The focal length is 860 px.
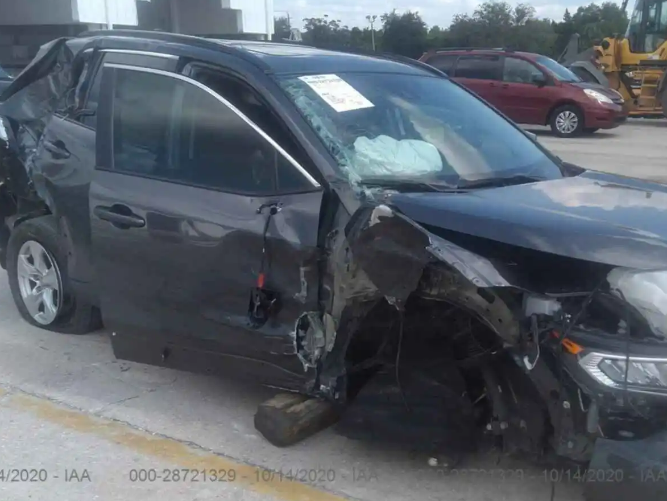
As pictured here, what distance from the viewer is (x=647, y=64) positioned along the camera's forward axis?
20137mm

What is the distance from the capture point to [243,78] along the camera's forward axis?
408cm

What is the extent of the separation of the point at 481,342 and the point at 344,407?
0.80 metres

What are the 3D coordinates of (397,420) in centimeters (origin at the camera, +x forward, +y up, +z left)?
(367, -73, -28)

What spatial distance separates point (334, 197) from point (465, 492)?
1.37 m

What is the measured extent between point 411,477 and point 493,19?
132 ft

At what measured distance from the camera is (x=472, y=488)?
3623mm

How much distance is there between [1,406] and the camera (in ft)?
15.0

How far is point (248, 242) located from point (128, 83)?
4.08ft

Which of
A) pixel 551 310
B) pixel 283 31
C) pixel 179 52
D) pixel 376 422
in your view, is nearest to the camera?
pixel 551 310

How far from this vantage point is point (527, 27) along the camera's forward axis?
40303 millimetres

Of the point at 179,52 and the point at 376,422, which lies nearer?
the point at 376,422

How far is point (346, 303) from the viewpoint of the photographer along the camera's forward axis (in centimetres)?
353

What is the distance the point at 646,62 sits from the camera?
20155mm

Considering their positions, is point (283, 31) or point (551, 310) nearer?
point (551, 310)

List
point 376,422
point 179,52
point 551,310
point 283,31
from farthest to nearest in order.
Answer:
point 283,31, point 179,52, point 376,422, point 551,310

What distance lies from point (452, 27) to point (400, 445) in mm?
38007

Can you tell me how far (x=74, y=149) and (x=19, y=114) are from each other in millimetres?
976

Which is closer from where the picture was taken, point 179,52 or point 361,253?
point 361,253

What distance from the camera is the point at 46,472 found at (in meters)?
3.88

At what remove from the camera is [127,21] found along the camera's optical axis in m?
28.3

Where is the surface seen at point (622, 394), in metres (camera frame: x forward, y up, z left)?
(2.93, -0.51, -1.01)

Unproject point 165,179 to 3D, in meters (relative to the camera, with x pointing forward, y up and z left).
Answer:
(4.27, 0.35, 0.81)
